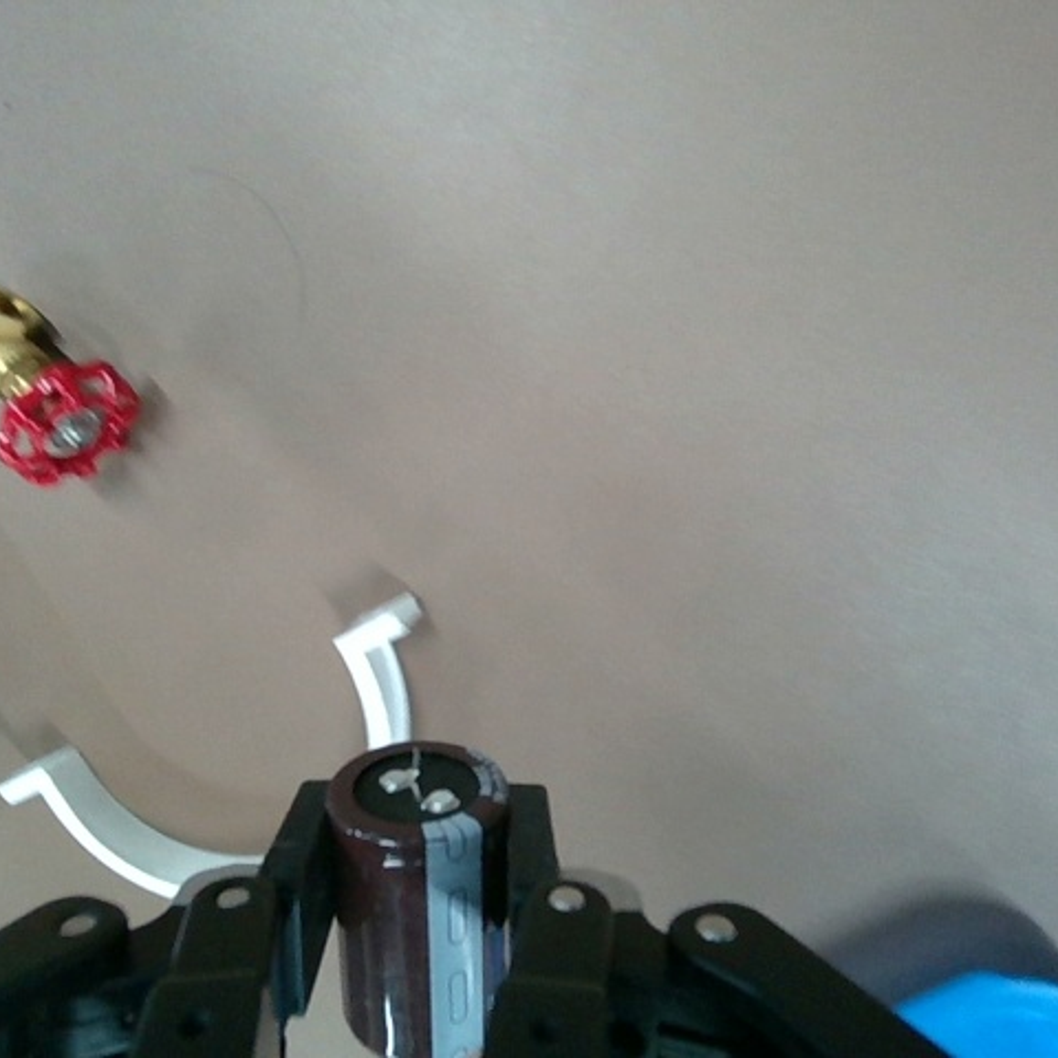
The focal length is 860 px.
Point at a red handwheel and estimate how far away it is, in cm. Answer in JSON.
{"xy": [78, 413], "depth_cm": 29.1}
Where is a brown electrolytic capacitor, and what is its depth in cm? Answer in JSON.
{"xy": [415, 805], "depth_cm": 13.9}
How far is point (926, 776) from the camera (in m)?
0.303
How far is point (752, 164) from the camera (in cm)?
26.3
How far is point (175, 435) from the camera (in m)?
0.324
